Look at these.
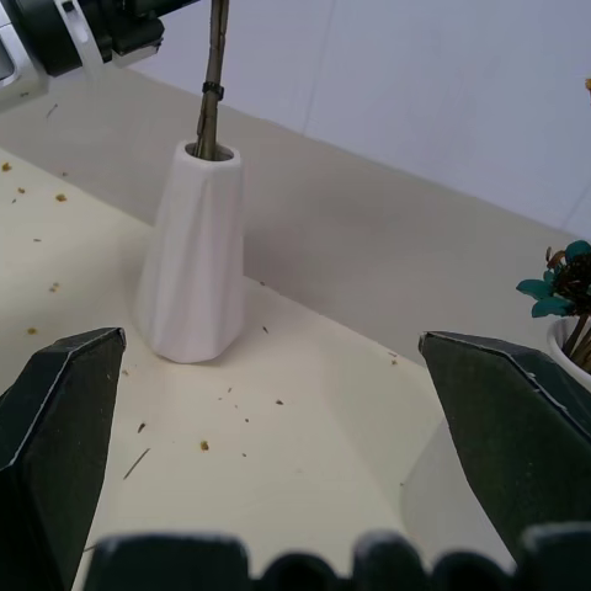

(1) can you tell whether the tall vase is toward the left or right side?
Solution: left
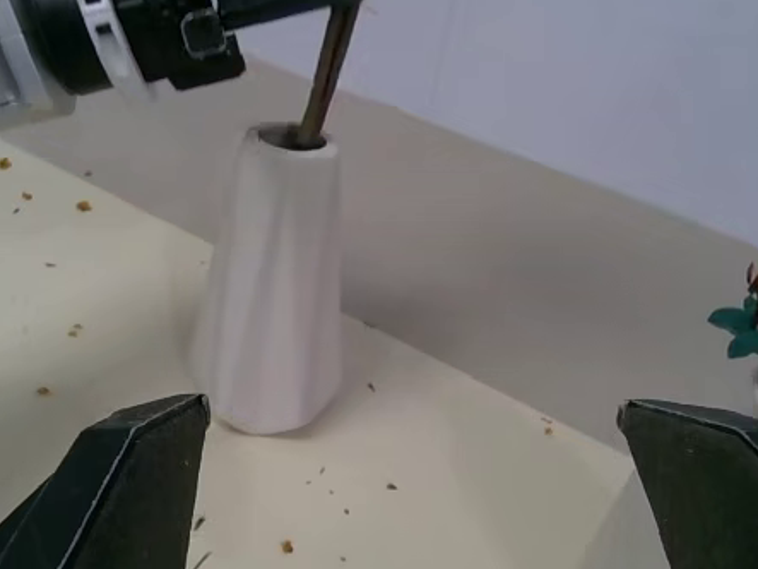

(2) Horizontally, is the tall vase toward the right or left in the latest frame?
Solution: left
